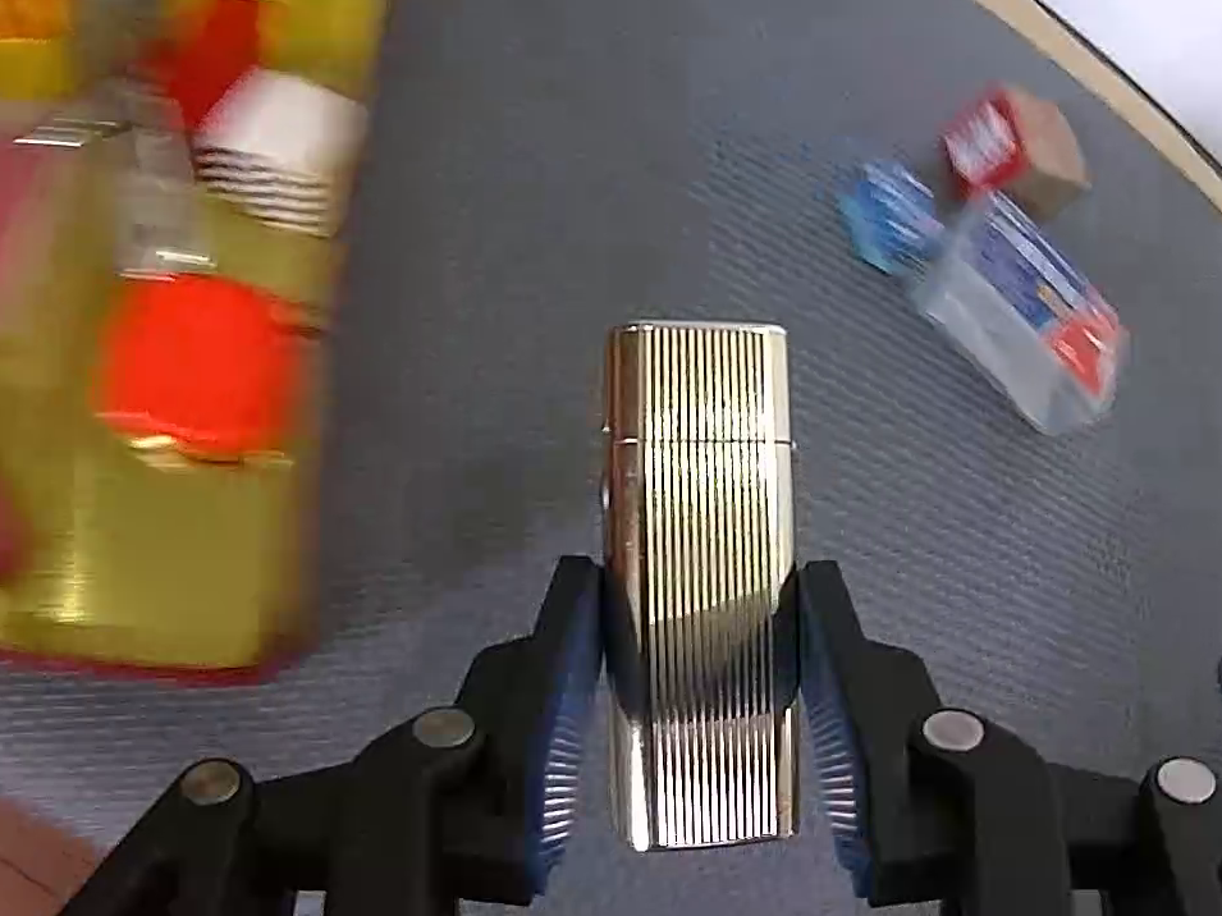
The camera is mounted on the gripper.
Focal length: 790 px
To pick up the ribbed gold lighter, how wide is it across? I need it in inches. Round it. 1 inch
